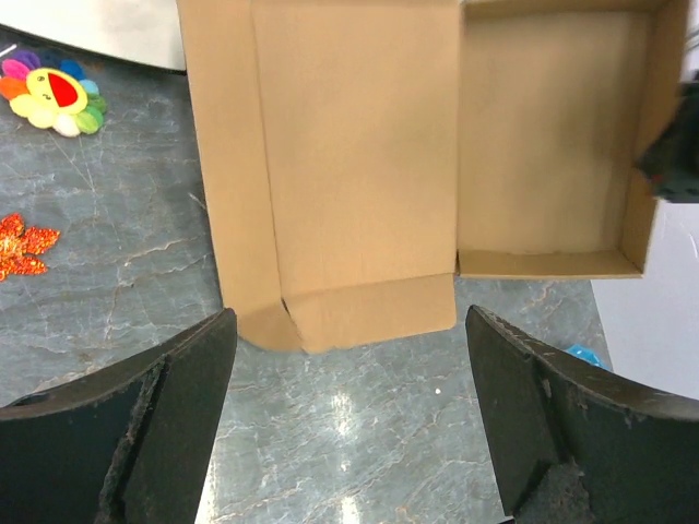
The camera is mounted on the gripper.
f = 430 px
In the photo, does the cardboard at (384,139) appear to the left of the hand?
Nope.
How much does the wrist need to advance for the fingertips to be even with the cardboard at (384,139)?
The cardboard at (384,139) is 24.3 centimetres ahead.
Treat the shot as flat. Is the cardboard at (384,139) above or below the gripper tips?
In the shot, the cardboard at (384,139) is above the gripper tips.
